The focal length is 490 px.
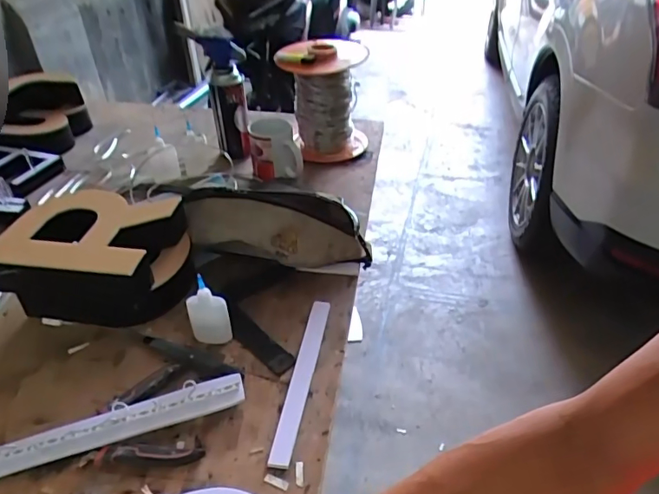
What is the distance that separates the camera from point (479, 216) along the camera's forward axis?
7.384 ft

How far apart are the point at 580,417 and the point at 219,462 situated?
0.350 metres

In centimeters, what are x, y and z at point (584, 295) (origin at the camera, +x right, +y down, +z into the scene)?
(88.2, 16.9, 163.5)

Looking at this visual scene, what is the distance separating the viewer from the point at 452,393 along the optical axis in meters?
1.458

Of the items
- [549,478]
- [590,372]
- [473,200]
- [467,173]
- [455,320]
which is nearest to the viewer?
[549,478]

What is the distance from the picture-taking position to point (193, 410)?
52.3cm

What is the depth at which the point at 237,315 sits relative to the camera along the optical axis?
0.651 meters

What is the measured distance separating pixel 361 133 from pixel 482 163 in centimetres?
194.2

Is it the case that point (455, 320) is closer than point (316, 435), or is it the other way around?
point (316, 435)

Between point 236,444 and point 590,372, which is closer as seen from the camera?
point 236,444

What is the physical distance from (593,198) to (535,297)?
410 millimetres

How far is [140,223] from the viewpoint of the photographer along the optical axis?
0.652 metres

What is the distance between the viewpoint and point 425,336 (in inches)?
65.02

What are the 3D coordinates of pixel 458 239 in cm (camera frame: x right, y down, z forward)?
(57.0, -3.3, 212.3)

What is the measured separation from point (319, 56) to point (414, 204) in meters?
1.360

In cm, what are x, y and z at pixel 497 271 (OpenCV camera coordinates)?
(68.0, 10.0, 193.7)

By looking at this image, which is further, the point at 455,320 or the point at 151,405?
the point at 455,320

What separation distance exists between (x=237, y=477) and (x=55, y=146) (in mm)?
873

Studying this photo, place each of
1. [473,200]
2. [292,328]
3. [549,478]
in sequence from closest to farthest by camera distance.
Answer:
[549,478]
[292,328]
[473,200]

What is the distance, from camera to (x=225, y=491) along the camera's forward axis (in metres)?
0.468

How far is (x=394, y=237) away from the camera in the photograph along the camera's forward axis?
214.3 centimetres

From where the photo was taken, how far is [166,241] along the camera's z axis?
694 mm

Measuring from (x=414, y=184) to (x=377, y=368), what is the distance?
4.018 feet
